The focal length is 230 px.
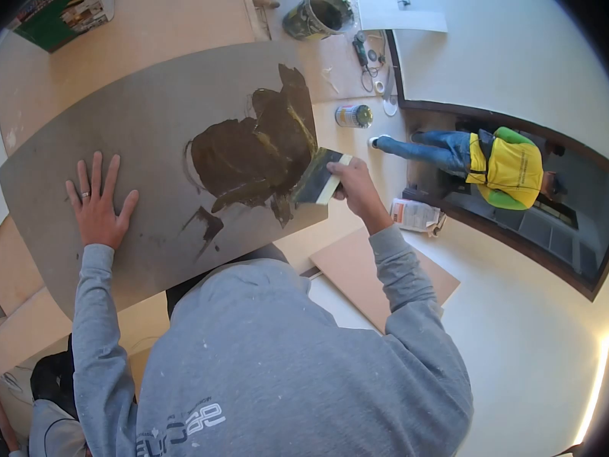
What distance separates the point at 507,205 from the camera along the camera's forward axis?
3.591 feet

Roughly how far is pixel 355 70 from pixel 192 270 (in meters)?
1.670

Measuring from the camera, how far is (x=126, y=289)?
15.01 inches

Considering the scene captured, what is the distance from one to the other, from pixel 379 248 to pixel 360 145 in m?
1.491

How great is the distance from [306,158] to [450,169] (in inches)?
51.55

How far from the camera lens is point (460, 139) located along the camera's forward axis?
4.091 feet

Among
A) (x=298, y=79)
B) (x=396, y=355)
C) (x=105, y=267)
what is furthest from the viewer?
(x=298, y=79)

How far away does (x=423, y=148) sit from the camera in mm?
1513

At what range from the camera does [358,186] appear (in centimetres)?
39.5

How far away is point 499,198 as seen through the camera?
1116 mm

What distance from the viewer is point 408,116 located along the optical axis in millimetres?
1774

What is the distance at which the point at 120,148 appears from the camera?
12.08 inches

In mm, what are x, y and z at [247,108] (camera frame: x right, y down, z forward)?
(-108, -234, 401)

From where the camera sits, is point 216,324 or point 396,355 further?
point 216,324

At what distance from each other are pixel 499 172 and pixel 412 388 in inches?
57.60

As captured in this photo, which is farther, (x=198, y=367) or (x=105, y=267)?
(x=105, y=267)

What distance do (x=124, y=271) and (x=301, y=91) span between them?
0.533 metres

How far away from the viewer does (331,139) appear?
1505mm

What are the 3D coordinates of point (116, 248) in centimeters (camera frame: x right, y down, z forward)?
(-35.3, 3.3, 33.3)

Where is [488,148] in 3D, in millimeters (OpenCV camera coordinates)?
(1178, -524, 1078)

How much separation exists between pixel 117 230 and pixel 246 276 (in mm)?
291

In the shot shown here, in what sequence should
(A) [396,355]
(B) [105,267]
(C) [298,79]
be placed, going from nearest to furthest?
1. (A) [396,355]
2. (B) [105,267]
3. (C) [298,79]
